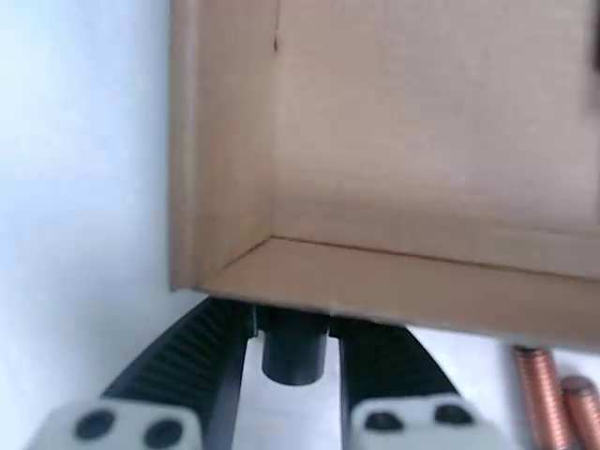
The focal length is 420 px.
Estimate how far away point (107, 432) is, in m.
0.071
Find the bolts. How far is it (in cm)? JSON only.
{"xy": [548, 395], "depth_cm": 11.3}
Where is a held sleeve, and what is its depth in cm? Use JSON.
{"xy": [292, 354], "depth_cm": 11.5}
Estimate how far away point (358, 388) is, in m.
0.085
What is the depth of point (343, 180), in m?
0.117
